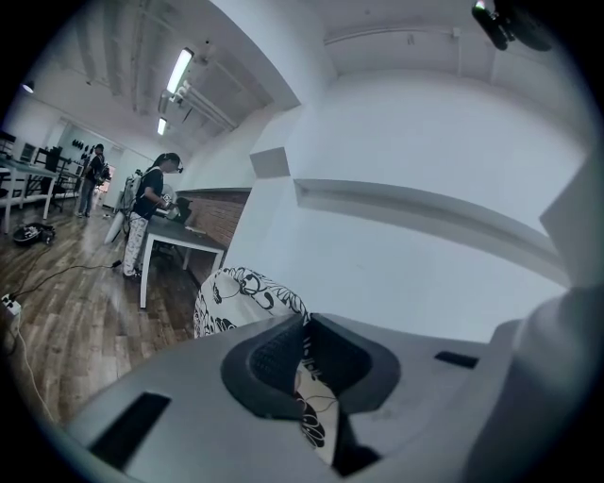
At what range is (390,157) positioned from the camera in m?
0.657

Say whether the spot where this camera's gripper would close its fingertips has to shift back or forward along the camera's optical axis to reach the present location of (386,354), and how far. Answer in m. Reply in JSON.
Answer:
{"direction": "back", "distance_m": 0.057}

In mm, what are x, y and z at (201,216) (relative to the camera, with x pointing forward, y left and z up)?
(2148, 1773, 437)

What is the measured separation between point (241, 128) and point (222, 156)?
630mm

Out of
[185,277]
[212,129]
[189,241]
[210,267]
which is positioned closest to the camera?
[189,241]

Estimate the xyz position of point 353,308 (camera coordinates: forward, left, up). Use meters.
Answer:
(0.733, -0.278, -0.373)

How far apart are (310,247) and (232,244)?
0.652 m

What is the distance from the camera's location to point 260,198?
105.8 centimetres

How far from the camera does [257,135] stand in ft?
5.346

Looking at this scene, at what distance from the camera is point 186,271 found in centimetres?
200.0

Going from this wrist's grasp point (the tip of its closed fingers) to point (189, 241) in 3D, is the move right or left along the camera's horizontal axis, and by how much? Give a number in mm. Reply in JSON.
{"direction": "left", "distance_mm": 1103}

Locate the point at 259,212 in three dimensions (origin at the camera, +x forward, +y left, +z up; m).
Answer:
(1.027, 0.334, 0.217)

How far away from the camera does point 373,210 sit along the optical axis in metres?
0.799

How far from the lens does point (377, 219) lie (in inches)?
30.67

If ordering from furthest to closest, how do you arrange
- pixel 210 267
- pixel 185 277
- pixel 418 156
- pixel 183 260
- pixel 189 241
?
pixel 183 260 → pixel 185 277 → pixel 210 267 → pixel 189 241 → pixel 418 156

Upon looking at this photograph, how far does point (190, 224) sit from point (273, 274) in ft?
8.218

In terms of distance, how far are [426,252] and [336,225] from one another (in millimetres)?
540

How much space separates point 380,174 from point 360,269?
0.529 meters

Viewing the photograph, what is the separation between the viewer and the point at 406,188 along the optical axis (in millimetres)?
589

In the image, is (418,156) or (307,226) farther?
(307,226)

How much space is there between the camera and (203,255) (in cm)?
178.9

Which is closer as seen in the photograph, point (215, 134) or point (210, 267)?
point (210, 267)

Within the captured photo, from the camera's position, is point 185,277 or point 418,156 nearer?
point 418,156

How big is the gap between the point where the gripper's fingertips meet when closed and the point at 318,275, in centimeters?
79.3

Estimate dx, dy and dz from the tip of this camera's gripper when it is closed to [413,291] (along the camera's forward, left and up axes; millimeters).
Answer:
(492, -555, -200)

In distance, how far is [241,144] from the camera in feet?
5.882

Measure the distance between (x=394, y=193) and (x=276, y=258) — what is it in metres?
0.871
